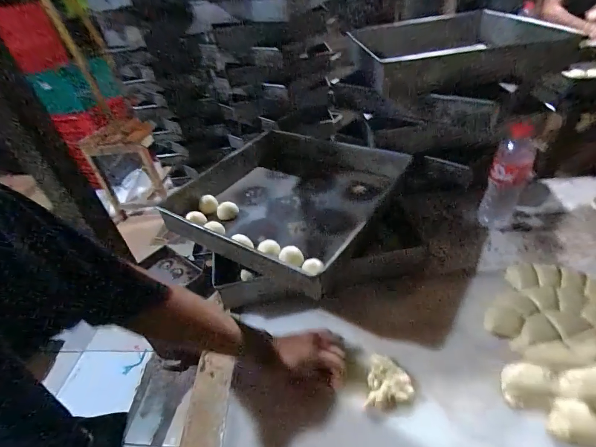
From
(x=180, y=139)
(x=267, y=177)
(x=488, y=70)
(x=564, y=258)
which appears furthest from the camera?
(x=180, y=139)

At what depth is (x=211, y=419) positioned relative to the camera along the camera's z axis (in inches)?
19.15

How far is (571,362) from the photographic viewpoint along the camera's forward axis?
1.556ft

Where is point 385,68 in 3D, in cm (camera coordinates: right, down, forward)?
(19.8, -35.0, 73.1)

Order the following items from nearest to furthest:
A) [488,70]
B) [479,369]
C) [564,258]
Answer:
[479,369]
[564,258]
[488,70]

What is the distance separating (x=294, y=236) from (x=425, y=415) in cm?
37.2

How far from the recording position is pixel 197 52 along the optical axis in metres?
1.321

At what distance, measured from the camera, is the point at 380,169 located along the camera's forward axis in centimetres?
79.2

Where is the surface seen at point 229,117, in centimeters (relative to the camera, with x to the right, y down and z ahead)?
(-32.4, -49.7, 152.7)

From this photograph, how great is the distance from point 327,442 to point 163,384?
132.2 cm

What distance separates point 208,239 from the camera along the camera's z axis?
64.9 cm

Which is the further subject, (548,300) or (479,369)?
(548,300)

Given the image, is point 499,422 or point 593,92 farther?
point 593,92

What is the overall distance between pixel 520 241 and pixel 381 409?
1.577 feet

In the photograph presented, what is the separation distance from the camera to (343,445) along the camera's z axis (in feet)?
1.486

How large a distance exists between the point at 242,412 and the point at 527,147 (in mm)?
700

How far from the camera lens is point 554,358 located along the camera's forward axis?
0.482m

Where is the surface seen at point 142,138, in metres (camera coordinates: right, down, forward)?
(-1.052, -0.571, 2.189)

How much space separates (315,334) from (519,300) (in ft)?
1.186

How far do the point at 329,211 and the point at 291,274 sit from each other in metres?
0.191

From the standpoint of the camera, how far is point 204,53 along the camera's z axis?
1323mm

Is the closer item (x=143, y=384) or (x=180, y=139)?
(x=143, y=384)

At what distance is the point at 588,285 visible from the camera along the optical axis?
56.7cm
